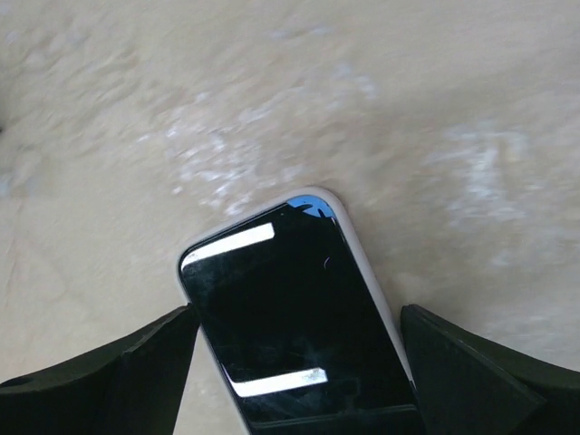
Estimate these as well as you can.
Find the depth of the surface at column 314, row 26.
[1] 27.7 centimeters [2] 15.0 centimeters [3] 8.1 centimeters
2
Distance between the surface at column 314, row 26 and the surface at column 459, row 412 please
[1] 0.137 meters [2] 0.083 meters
1
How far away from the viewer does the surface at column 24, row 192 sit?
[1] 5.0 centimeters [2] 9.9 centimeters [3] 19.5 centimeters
3
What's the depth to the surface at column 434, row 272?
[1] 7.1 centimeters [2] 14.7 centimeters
2
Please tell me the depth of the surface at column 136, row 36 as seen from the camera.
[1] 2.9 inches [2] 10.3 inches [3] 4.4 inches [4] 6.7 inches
4
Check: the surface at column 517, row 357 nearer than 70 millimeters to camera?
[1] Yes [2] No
2
